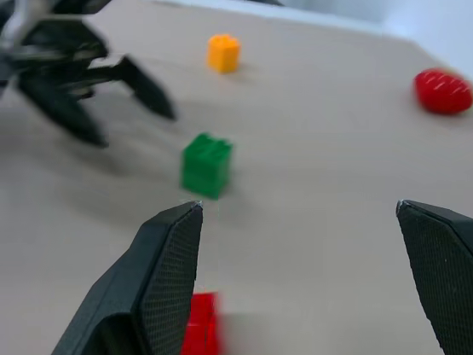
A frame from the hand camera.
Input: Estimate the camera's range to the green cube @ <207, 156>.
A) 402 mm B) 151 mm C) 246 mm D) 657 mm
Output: C
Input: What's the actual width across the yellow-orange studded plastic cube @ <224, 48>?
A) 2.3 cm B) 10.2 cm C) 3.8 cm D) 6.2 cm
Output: C
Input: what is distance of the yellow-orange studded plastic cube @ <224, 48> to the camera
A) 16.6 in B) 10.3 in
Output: A
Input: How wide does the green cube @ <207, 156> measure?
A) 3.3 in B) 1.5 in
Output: B
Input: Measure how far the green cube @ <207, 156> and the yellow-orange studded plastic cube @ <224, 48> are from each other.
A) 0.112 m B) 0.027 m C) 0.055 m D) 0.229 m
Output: D
